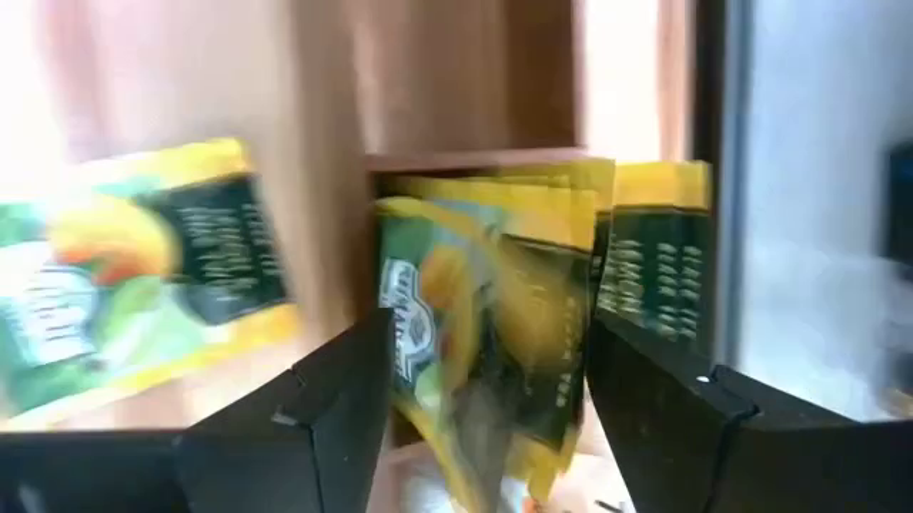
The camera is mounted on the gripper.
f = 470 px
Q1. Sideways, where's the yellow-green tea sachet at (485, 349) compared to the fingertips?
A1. 0.003 metres left, more or less.

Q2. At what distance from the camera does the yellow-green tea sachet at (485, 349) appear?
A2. Roughly 0.108 metres.

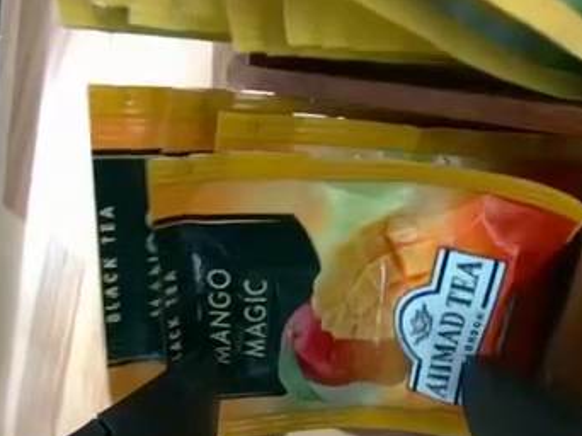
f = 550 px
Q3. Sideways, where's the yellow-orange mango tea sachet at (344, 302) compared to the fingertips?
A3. 0.002 metres left, more or less.

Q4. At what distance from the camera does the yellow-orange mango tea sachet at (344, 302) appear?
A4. Roughly 0.100 metres.

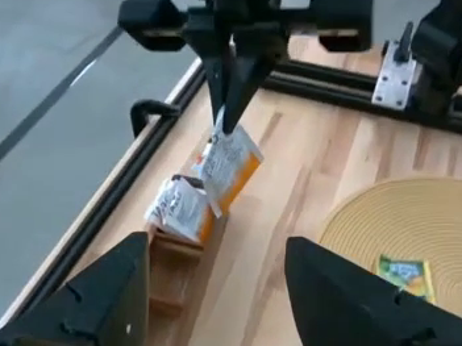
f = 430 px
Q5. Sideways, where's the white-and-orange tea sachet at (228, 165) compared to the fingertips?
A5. 0.030 metres right, more or less.

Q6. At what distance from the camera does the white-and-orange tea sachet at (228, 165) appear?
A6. Roughly 0.399 metres.

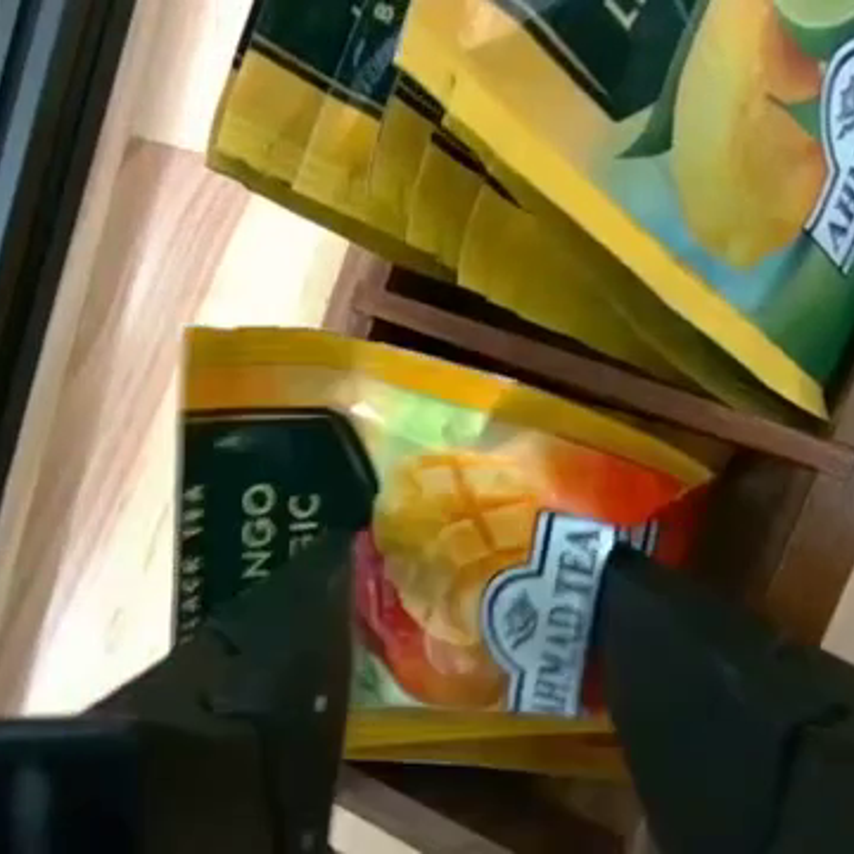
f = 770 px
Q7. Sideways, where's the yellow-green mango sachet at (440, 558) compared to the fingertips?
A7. 0.006 metres left, more or less.

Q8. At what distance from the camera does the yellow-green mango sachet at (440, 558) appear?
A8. Roughly 0.098 metres.

